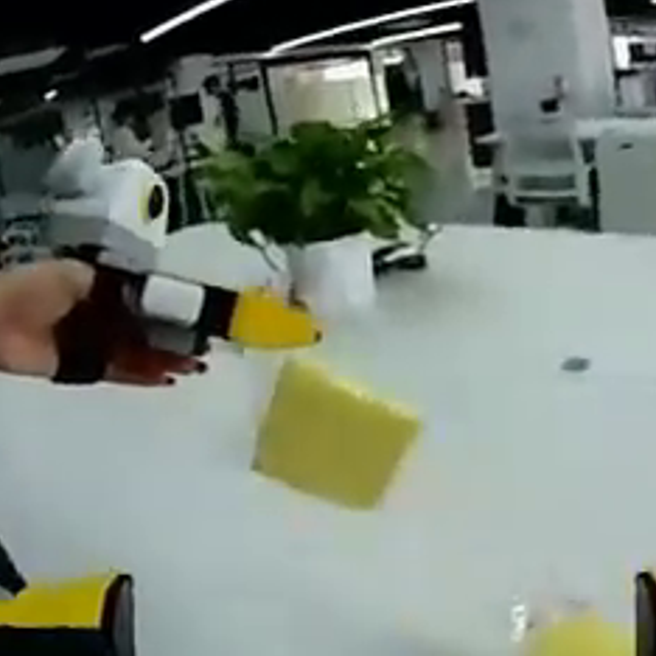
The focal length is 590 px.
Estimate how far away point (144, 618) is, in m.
0.410
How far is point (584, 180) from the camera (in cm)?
327.8
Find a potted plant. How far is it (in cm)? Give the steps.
Location: (326, 189)
Edge pixels: (273, 246), (388, 131)
Apparent size = √((388 − 273)² + (246 − 131)²) = 163 px
Actual size ≈ 26.6 cm
Distance from the camera = focal length × actual size / apparent size = 590 × 26.6 / 163 = 96.3 cm
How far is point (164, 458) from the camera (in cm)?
64.2
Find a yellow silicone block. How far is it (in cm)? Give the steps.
Location: (337, 441)
Edge pixels: (271, 408), (393, 470)
Apparent size = √((393 − 271)² + (470 − 408)²) = 137 px
Actual size ≈ 7.6 cm
Distance from the camera = focal length × actual size / apparent size = 590 × 7.6 / 137 = 32.7 cm
